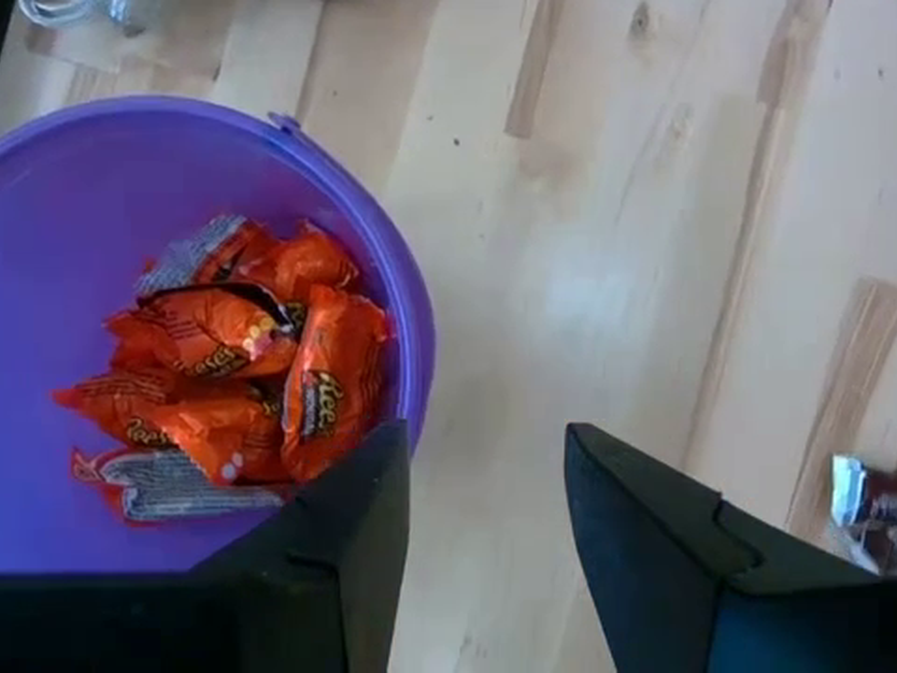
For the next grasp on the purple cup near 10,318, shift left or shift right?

left

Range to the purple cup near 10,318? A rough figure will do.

approx. 19cm

